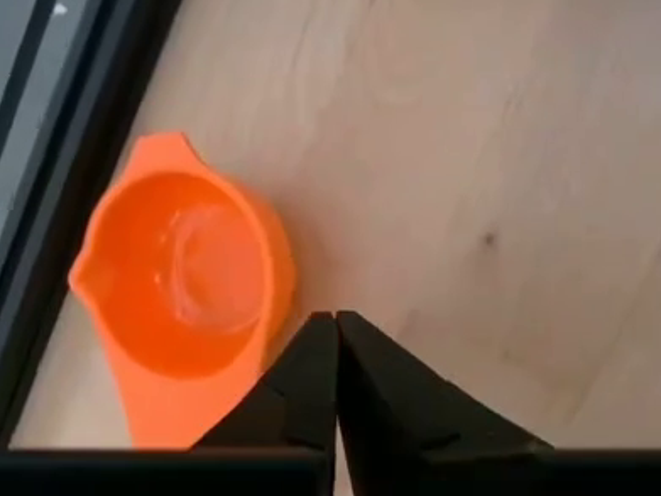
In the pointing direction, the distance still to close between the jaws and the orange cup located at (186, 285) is 6.1 centimetres.
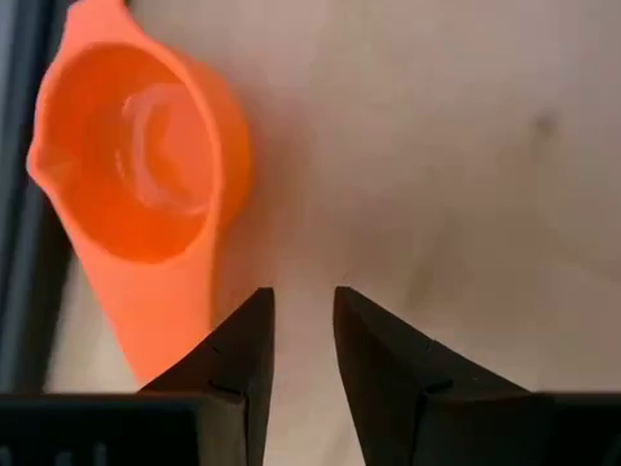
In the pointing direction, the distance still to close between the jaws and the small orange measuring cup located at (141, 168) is 3.5 centimetres.
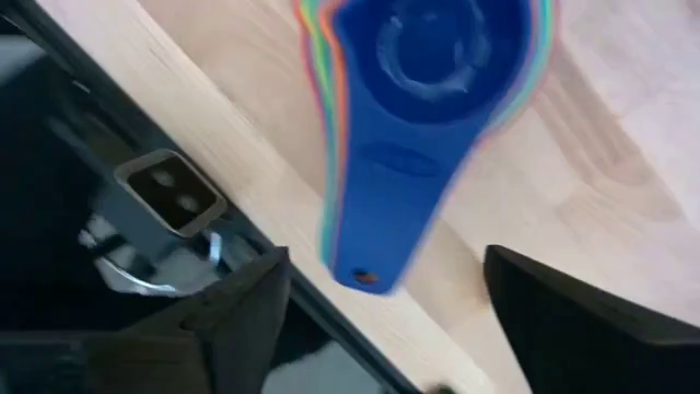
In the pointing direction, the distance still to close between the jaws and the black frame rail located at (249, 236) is 10.7 centimetres.
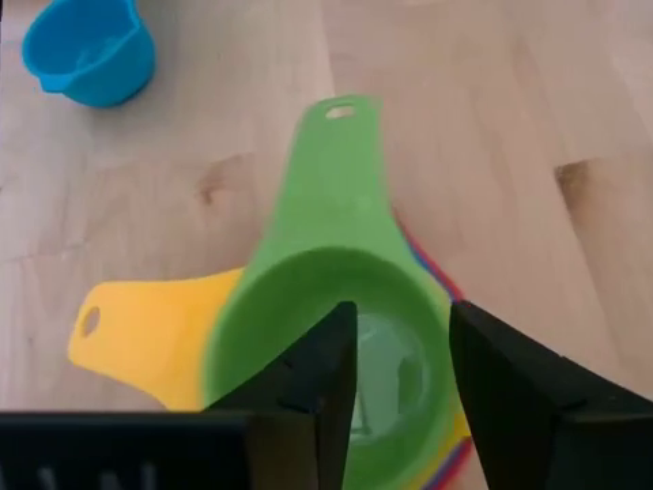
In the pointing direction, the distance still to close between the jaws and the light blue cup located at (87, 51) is 18.9 centimetres.
